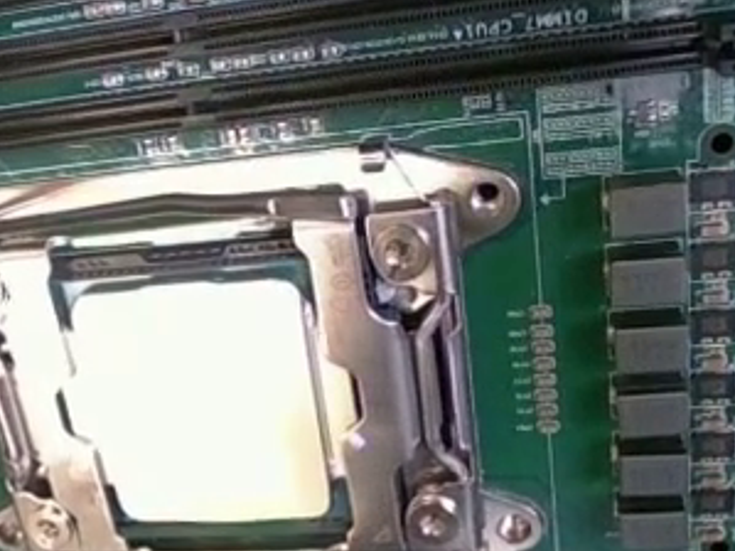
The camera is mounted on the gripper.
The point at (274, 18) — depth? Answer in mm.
137 millimeters
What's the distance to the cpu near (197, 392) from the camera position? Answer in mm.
152 millimeters
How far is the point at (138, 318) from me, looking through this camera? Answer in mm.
150 millimeters
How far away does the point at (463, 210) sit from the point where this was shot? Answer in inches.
5.6 inches
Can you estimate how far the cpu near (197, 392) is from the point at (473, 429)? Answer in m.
0.044 meters
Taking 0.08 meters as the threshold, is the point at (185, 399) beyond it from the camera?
Yes
